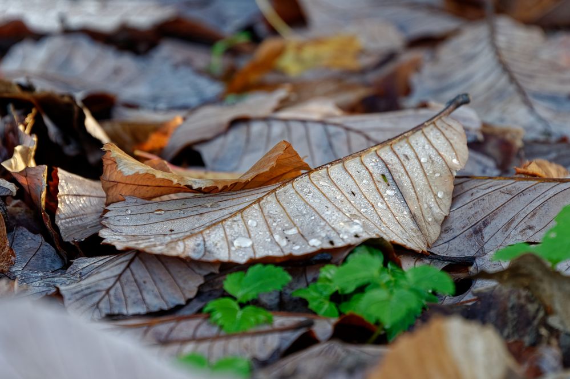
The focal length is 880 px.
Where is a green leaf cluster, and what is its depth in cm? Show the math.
Position in the image: (376, 289)
Edges: (294, 292), (453, 292)
Span in the image = 453 − 294 = 159 px
True span ≈ 4.3 cm
Distance = focal length × true span ÷ span in the image = 880 × 4.3 ÷ 159 = 23.8 cm
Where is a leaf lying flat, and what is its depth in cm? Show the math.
Position in the image: (310, 204)
Edges: (105, 241), (464, 162)
Span in the image = √((464 − 105)² + (241 − 162)²) = 368 px
True span ≈ 11.4 cm
Distance = focal length × true span ÷ span in the image = 880 × 11.4 ÷ 368 = 27.3 cm
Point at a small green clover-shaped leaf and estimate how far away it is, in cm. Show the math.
Position in the image: (235, 315)
Edges: (203, 310), (272, 320)
Span in the image = √((272 − 203)² + (320 − 310)²) = 70 px
True span ≈ 1.8 cm
Distance = focal length × true span ÷ span in the image = 880 × 1.8 ÷ 70 = 22.6 cm
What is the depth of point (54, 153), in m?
0.329
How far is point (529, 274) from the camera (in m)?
0.230
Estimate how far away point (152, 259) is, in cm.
26.2
